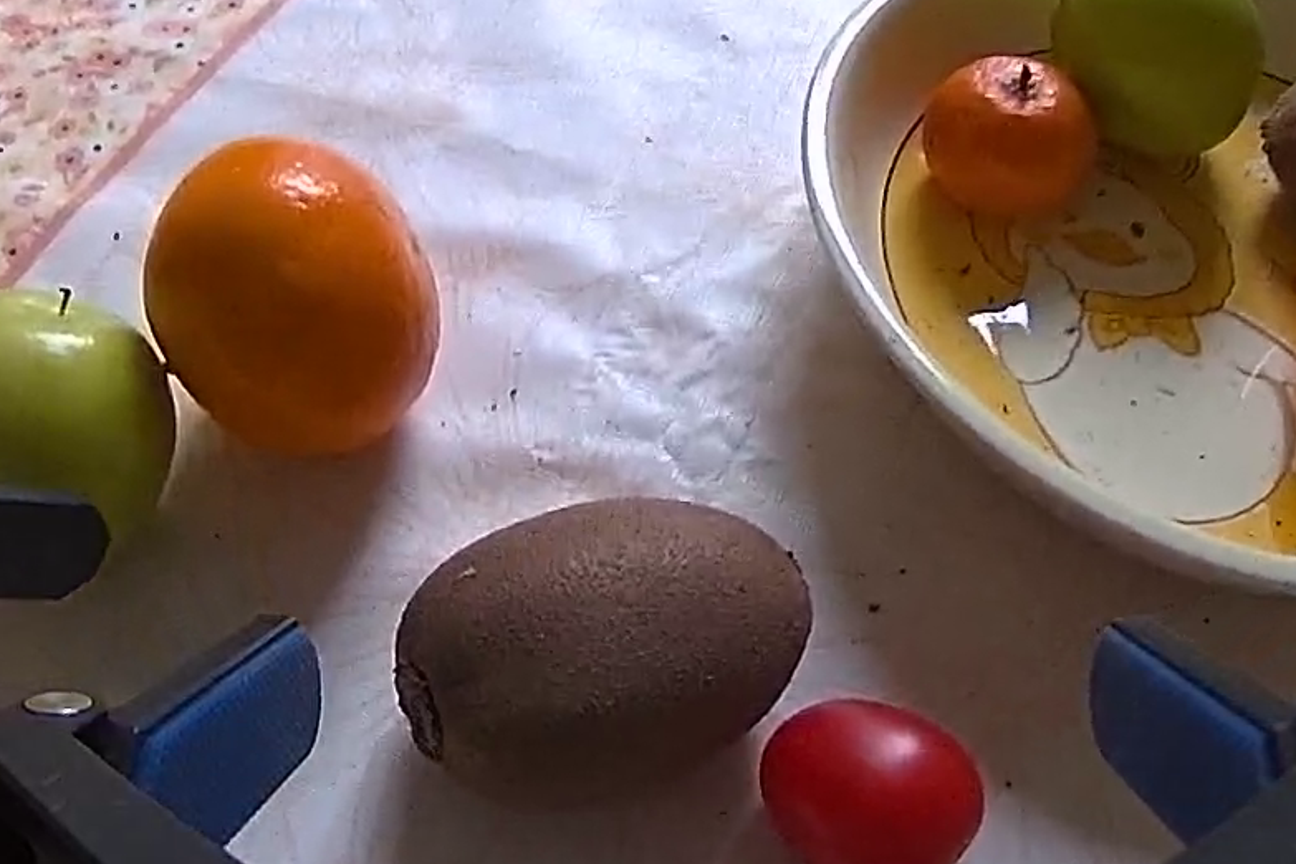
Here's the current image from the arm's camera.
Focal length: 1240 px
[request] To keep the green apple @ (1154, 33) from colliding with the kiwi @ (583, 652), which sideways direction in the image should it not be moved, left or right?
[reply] left
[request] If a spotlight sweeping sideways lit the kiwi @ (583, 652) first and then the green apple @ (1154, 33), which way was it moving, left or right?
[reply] right
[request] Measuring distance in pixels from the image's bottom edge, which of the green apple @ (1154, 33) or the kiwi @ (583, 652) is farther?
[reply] the green apple
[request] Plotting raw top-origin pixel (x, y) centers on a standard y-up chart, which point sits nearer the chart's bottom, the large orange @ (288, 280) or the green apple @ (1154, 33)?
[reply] the green apple
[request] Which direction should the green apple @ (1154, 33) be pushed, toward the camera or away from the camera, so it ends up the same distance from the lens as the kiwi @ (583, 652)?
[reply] toward the camera
